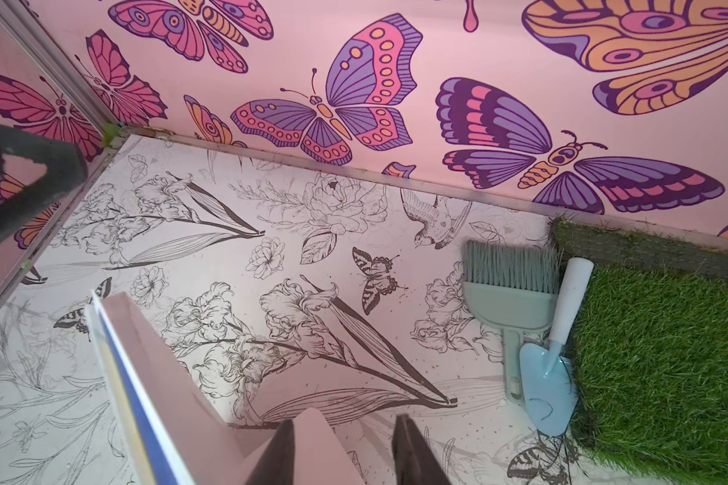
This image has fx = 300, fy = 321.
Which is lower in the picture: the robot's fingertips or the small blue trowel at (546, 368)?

The robot's fingertips.

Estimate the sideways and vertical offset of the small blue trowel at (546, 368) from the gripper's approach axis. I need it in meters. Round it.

0.23 meters right / 0.17 meters down.

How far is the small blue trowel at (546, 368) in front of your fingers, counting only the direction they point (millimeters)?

Roughly 207 millimeters.

